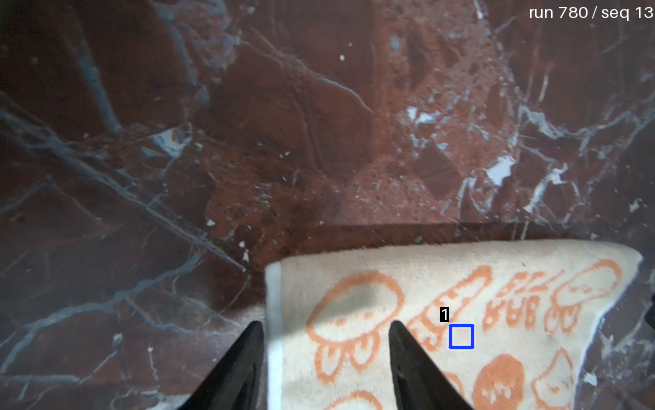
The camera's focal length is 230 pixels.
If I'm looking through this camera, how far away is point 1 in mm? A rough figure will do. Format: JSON {"answer_mm": 144}
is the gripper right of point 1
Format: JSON {"answer": false}
